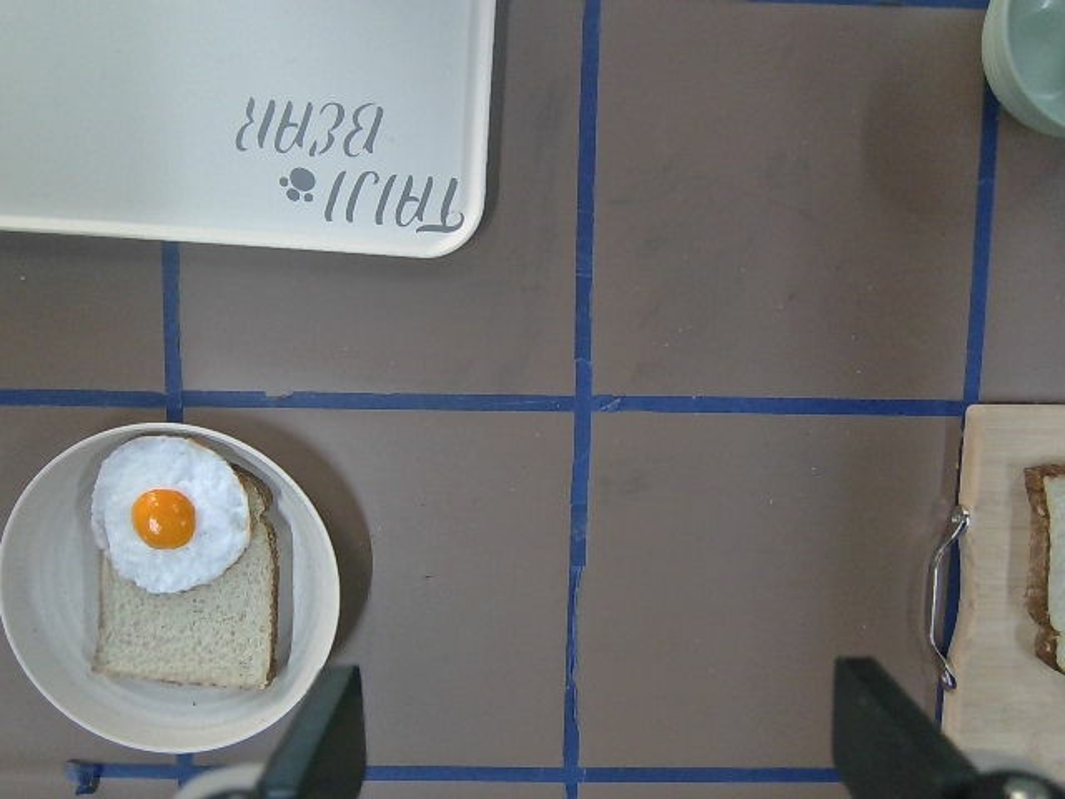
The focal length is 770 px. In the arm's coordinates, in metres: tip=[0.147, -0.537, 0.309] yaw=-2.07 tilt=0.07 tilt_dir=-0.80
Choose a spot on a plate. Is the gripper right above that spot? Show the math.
Plate: pixel (50, 556)
Where the gripper would land: (548, 471)
Error right in the image ≈ -0.297 m
Error up in the image ≈ -0.041 m
Image right, in the arm's axes = (cos(yaw), sin(yaw)) = (cos(-2.07), sin(-2.07)) = (-0.479, -0.878)
Image up, in the arm's axes = (-sin(yaw), cos(yaw)) = (0.878, -0.479)
Move = error right × image right + error up × image up = -0.297 × (-0.479, -0.878) + (-0.041) × (0.878, -0.479) = (0.106, 0.280) m
New position = tip + move = (0.147, -0.537) + (0.106, 0.280) = (0.253, -0.257) m
Length of the move = √(0.106² + 0.280²) = 0.299 m
Lined up (within 0.02 m)? 0.299 ≥ 0.02, so no
